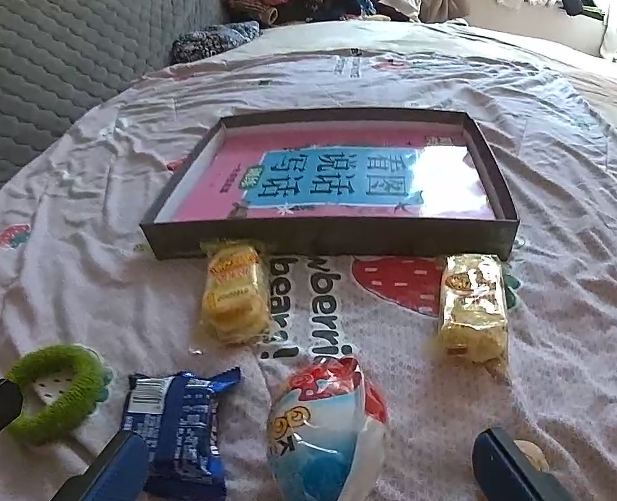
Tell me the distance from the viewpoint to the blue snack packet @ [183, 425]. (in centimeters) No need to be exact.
Approximately 17 cm.
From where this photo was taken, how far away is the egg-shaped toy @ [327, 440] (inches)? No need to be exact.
I'd say 5 in.
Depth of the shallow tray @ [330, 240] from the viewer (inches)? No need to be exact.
The shallow tray @ [330, 240] sits about 12 in away.
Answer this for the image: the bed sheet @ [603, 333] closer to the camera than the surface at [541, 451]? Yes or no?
no
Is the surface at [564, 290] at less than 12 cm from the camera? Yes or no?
no
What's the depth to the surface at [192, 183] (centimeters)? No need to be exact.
It's about 40 cm away.
